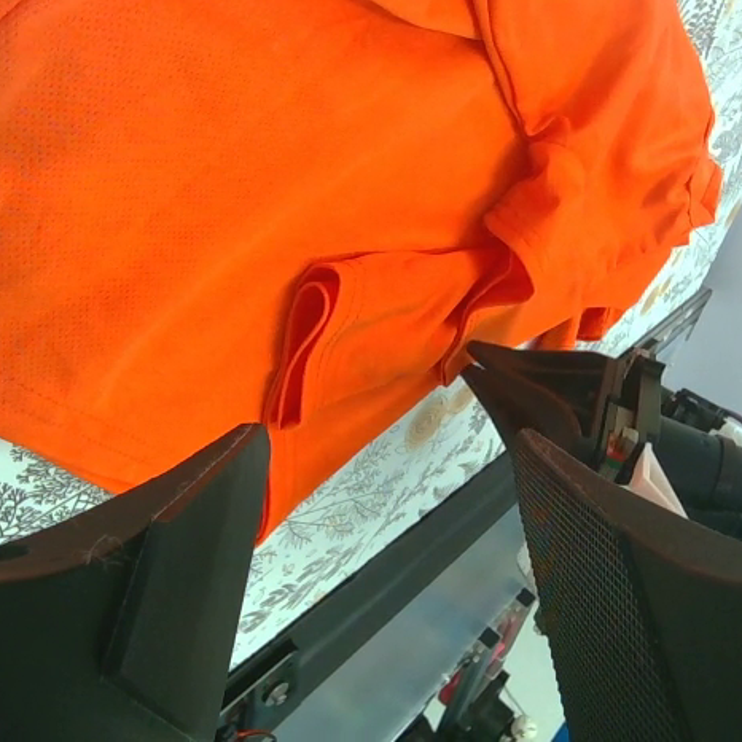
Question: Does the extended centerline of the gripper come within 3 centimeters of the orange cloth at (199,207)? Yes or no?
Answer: No.

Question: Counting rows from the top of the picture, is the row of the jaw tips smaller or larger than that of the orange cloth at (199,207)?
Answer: Larger.

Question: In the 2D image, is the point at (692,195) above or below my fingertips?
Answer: Above.

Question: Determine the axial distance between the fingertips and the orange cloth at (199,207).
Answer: 3.0 inches.

